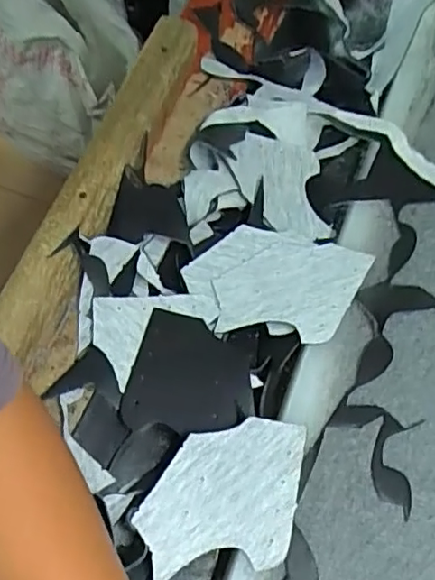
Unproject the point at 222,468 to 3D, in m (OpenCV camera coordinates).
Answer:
(0.004, 0.128, 0.408)

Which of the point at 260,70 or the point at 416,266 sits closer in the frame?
the point at 416,266

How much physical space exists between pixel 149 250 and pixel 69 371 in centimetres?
12.7

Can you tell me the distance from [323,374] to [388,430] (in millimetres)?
64

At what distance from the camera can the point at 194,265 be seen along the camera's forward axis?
505mm

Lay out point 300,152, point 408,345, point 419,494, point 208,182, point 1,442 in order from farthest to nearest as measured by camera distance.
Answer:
point 300,152 → point 208,182 → point 408,345 → point 419,494 → point 1,442

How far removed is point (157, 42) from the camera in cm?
57.8

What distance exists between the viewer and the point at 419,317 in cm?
51.0

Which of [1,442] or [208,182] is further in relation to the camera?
[208,182]

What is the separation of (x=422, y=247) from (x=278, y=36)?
307mm

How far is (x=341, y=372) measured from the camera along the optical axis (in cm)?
47.0

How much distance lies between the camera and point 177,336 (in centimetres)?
47.4

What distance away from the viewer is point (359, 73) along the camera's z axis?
2.251ft

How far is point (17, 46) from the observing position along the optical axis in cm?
130.5

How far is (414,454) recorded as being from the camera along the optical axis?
1.438 feet

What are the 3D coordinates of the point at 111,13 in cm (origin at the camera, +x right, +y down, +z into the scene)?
(-24.9, -62.2, 146.0)

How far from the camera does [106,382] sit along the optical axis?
1.466 feet

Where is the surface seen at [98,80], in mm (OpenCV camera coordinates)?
(-295, -501, 1527)

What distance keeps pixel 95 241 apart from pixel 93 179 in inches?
2.25

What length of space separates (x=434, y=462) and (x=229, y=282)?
0.695 feet

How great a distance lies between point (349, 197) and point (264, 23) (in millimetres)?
243

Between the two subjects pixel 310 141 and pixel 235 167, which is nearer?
pixel 235 167

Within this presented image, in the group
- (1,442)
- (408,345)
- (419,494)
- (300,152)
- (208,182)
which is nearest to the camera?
(1,442)
